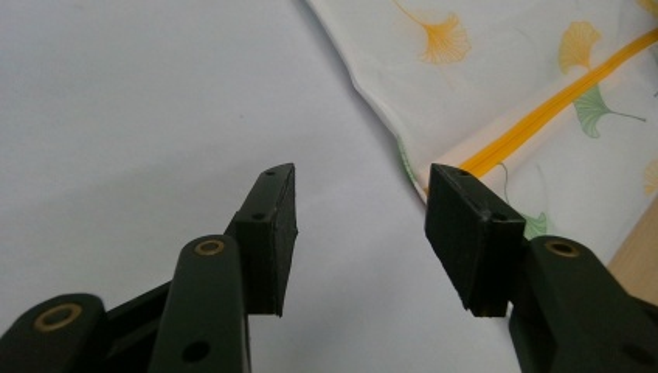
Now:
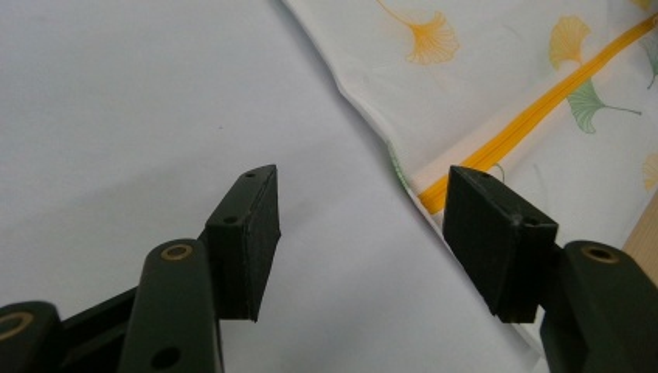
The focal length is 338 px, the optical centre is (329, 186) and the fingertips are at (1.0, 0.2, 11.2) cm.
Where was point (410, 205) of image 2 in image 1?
[417, 199]
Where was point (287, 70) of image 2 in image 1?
[305, 65]
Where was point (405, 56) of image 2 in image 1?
[418, 55]
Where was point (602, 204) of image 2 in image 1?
[602, 206]
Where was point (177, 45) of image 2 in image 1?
[201, 38]
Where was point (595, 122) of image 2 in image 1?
[599, 126]
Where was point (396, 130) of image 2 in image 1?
[407, 126]
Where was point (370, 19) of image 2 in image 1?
[386, 18]
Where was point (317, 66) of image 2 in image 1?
[333, 61]
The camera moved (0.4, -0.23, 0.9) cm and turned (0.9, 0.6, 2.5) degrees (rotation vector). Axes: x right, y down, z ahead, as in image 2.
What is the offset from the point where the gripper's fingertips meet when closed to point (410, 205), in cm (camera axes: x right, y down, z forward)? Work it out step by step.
In image 1: (417, 199)
Lens distortion: small
Corrected for the turn = (417, 199) rotated by (-0.9, -0.6, -2.5) degrees = (414, 201)
Shift in x = 414 - 410 = 4 px, too small to triangulate
Estimated depth ≈ 16.9 cm
Right of the camera = (x - centre x) · depth / focal length = (410 - 329) · 16.9 / 338 = 4.0 cm
Down from the camera = (y - centre y) · depth / focal length = (205 - 186) · 16.9 / 338 = 0.9 cm
From the fingertips = (right, down, depth) - fingertips = (4.0, 0.9, 16.9) - (1.0, 0.2, 11.2) = (3.0, 0.7, 5.7) cm
Between the fingers? no
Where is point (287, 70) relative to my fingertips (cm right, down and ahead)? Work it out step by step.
In image 1: (305, 65)
Lens distortion: small
Corrected for the turn = (305, 65) rotated by (-0.9, -0.6, -2.5) degrees = (296, 72)
Shift in x = 296 - 287 = 9 px, too small to triangulate
Estimated depth ≈ 16.8 cm
Right of the camera = (x - centre x) · depth / focal length = (287 - 329) · 16.8 / 338 = -2.1 cm
Down from the camera = (y - centre y) · depth / focal length = (70 - 186) · 16.8 / 338 = -5.8 cm
From the fingertips = (right, down, depth) - fingertips = (-2.1, -5.8, 16.8) - (1.0, 0.2, 11.2) = (-3.1, -6.0, 5.6) cm
Between the fingers? no
